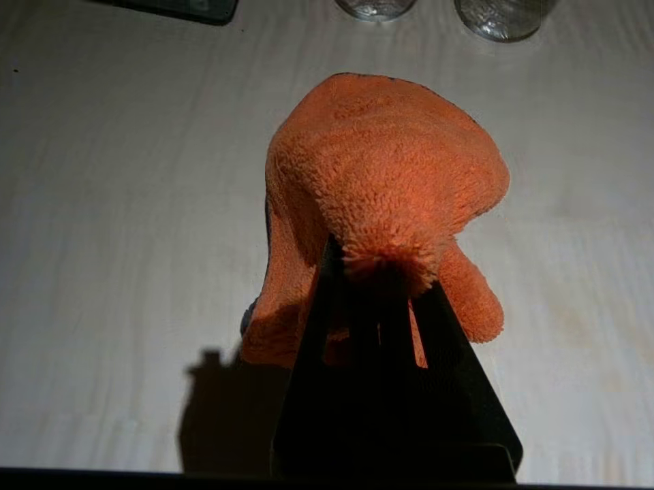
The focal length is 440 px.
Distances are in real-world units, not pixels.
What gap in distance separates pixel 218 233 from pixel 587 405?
0.730ft

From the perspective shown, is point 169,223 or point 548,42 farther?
point 548,42

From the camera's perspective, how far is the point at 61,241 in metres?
0.25

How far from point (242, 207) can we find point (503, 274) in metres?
0.15

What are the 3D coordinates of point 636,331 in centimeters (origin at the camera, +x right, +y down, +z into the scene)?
(17.6, 4.9, 24.6)

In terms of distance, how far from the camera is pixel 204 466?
0.21 metres

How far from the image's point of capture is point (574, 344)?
24.2 centimetres

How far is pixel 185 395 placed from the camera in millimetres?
225

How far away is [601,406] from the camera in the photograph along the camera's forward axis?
23.3 cm

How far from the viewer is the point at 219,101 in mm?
278

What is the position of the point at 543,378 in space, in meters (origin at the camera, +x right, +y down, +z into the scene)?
(0.117, 0.073, 0.236)

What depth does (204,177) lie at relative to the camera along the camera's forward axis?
0.26 m

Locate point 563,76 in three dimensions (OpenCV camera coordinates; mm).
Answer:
(160, -114, 297)

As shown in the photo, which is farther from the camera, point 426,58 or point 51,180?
point 426,58

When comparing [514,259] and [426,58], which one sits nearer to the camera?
[514,259]

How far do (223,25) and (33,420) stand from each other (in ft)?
0.85

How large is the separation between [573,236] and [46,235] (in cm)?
30.5

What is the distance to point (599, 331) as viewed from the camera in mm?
245

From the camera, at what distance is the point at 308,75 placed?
0.29 m

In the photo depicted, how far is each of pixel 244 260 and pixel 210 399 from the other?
75mm

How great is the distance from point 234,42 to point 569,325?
27.0cm
